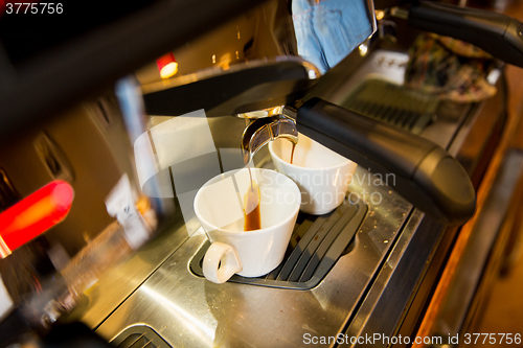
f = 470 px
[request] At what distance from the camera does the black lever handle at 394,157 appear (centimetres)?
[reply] 27.6 cm
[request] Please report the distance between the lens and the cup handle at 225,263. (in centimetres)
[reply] 35.1 cm
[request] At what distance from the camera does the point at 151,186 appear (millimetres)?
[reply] 335 mm
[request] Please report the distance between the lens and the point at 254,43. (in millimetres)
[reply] 289 mm
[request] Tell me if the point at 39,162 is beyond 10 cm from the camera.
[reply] Yes
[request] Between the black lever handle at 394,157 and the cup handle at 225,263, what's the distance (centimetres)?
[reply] 15.1 cm
